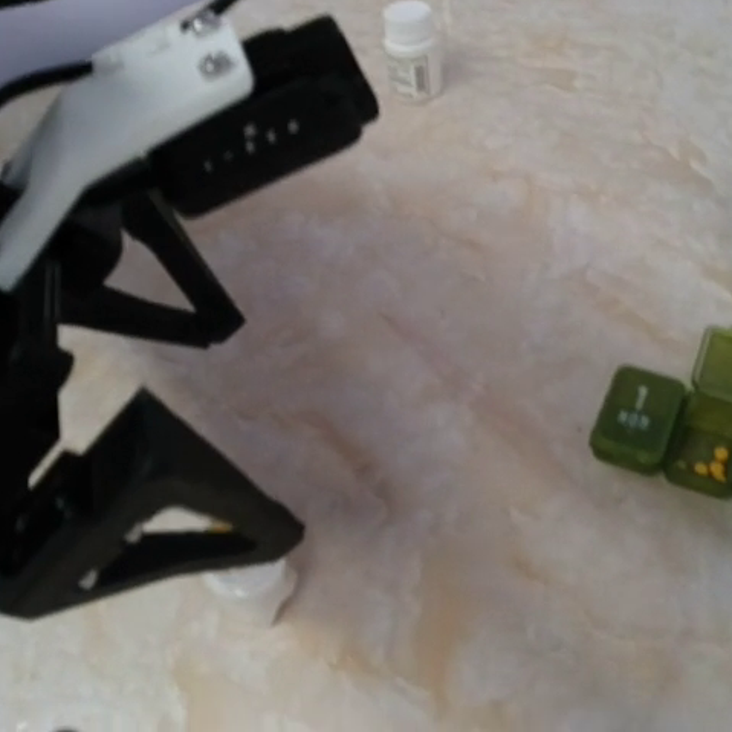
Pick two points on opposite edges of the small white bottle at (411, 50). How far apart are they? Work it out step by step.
True size ≈ 3.4 cm
Opposite edges: (387, 54), (441, 46)
Size in the image = √((441 − 387)² + (54 − 46)²) = 55 px
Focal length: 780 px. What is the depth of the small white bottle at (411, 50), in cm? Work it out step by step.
Depth = focal length × true size ÷ size in the image = 780 × 3.4 ÷ 55 = 48.2 cm
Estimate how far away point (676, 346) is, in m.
0.34
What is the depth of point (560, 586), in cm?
27.9
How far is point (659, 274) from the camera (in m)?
0.37
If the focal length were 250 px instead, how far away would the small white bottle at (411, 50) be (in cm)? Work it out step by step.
Depth = focal length × true size ÷ size in the image = 250 × 3.4 ÷ 55 = 15.5 cm
